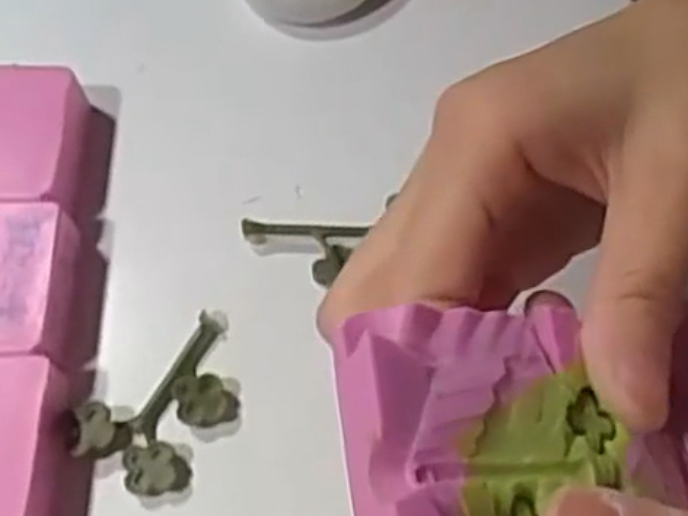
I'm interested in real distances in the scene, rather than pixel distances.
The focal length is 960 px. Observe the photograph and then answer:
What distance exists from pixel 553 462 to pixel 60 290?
0.514 feet

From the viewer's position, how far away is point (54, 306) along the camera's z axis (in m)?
0.27

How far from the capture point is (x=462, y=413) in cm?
16.0

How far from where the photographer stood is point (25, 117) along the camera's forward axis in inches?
11.52

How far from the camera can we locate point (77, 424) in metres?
0.26

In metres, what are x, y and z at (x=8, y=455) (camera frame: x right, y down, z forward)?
(-0.079, 0.047, 0.246)

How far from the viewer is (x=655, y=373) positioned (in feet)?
0.55

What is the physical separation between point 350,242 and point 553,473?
5.09 inches

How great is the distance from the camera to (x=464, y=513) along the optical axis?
0.495 ft

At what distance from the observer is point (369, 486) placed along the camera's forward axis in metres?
0.15

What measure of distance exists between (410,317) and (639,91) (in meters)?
0.06

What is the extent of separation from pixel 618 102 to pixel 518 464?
0.07 meters

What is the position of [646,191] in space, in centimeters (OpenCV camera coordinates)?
(5.8, -1.3, 17.8)

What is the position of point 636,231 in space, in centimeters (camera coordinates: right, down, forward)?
(5.6, -0.5, 17.8)

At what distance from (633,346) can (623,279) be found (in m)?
0.01

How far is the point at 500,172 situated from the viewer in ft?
0.59

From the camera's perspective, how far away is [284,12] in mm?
311
